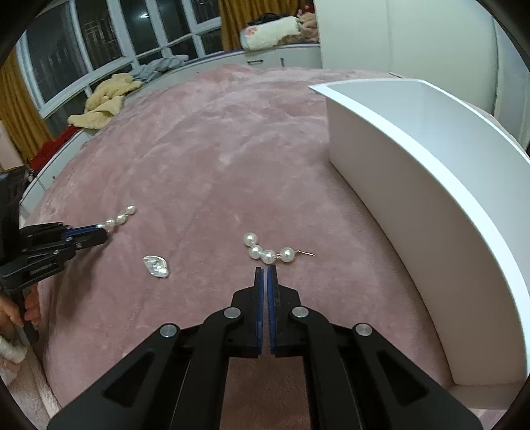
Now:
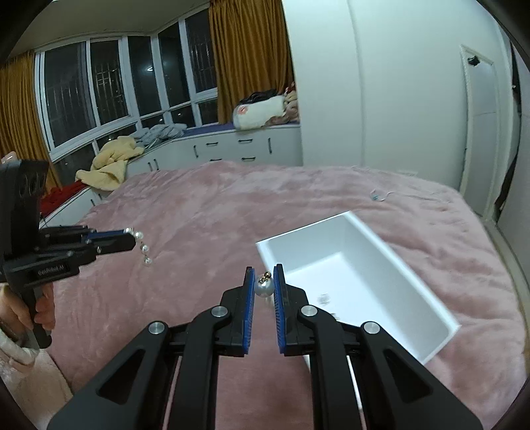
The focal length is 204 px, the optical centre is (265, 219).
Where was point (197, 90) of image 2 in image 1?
[198, 21]
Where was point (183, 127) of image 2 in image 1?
[184, 58]
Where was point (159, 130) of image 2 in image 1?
[158, 63]
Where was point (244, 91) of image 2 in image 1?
[251, 16]
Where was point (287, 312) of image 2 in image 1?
on the gripper
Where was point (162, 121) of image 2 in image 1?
[161, 57]
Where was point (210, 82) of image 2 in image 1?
[211, 12]
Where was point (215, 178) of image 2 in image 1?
[226, 75]
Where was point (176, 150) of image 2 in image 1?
[177, 81]
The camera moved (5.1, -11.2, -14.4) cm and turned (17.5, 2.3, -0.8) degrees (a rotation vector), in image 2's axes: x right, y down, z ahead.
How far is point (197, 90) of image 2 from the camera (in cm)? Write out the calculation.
Match in image 1: (198, 21)
Lens distortion: too large to triangulate
Depth by eye ≈ 212.4 cm
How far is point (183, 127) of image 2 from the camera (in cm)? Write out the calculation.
Match in image 1: (184, 58)
Lens distortion: too large to triangulate
Depth by eye ≈ 200.1 cm
